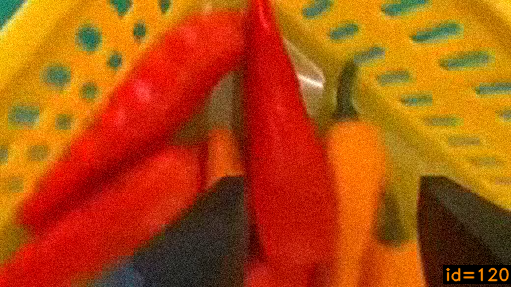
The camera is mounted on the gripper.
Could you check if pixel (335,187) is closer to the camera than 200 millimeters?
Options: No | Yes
Yes
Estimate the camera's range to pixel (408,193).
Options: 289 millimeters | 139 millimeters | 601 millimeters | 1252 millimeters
139 millimeters
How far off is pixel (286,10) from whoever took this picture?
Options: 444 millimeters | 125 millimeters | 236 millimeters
125 millimeters
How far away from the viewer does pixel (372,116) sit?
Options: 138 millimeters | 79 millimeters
138 millimeters
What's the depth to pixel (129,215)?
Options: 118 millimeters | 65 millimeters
118 millimeters
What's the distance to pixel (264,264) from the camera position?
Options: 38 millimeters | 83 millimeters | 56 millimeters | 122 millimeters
122 millimeters
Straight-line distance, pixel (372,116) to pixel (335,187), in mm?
21 millimeters
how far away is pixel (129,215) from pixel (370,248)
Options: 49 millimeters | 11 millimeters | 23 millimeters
49 millimeters
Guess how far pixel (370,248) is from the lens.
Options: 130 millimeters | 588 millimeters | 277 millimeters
130 millimeters
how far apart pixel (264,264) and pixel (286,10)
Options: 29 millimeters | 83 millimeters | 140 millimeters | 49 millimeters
49 millimeters
